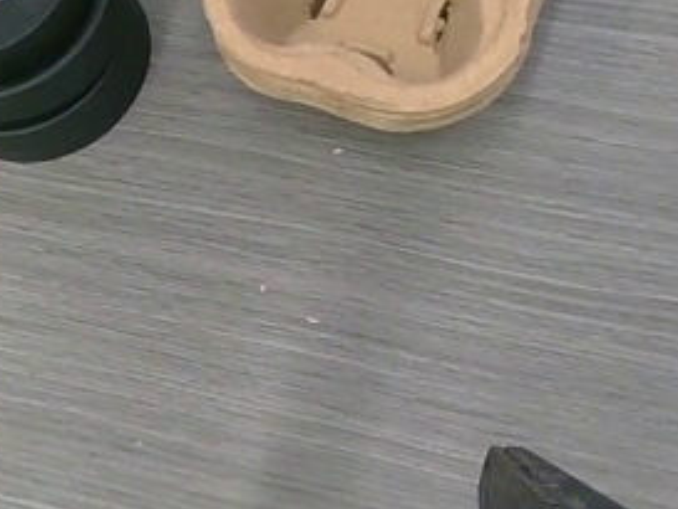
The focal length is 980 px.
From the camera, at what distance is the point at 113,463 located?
0.333 metres

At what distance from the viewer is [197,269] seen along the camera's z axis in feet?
1.159

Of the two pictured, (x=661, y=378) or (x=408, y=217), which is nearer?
(x=661, y=378)

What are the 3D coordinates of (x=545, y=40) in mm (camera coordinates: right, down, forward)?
(74, -77, 370)

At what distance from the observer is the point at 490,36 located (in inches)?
12.11

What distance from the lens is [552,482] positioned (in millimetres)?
123

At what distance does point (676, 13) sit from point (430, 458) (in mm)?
183

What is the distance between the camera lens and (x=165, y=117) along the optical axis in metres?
0.374

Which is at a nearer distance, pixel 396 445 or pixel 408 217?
pixel 396 445

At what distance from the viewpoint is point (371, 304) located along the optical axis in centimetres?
34.4

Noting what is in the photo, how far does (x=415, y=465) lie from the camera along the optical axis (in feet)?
1.067

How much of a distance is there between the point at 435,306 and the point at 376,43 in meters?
0.095

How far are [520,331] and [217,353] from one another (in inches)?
4.13

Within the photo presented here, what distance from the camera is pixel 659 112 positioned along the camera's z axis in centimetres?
35.8

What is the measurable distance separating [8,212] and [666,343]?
24.2 cm

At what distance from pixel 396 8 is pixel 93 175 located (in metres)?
0.127

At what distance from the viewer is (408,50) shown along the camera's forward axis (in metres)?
0.352

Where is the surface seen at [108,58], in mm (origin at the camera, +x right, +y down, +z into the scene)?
(-81, -68, 343)

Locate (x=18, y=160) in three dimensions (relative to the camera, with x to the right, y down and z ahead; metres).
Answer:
(-0.123, -0.036, 0.369)

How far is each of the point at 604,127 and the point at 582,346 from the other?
8.0cm
